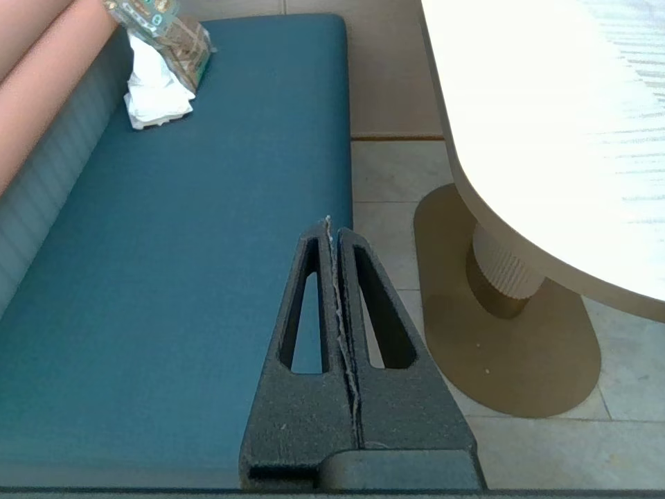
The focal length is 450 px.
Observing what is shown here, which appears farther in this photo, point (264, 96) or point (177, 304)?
point (264, 96)

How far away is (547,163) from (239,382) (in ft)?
1.416

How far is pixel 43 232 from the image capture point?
75.5 centimetres

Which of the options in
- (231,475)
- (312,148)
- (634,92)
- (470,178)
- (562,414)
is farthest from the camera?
(562,414)

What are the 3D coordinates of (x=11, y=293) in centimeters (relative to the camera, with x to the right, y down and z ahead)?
(-51.9, 7.1, 68.1)

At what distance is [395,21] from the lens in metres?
1.376

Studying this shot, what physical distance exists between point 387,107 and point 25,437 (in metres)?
1.430

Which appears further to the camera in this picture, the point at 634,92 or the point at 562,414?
the point at 562,414

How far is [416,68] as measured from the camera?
4.908ft

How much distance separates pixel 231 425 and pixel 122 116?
2.483 ft

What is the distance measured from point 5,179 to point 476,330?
3.402 ft

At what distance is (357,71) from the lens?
59.19 inches

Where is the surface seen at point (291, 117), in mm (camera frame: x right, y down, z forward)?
(-87, -280, 956)

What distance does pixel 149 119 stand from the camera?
3.044 ft

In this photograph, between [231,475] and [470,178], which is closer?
[470,178]

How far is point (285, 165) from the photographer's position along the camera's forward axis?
856 mm

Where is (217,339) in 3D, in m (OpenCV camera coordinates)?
(-0.163, 0.126, 0.622)

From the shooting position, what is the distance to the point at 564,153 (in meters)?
0.398

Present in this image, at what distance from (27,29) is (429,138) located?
4.412 feet

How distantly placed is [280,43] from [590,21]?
806 millimetres

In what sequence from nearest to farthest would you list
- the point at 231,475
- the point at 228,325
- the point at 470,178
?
the point at 470,178 → the point at 231,475 → the point at 228,325

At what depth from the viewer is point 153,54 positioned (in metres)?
0.927

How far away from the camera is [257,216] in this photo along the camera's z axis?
77.0cm
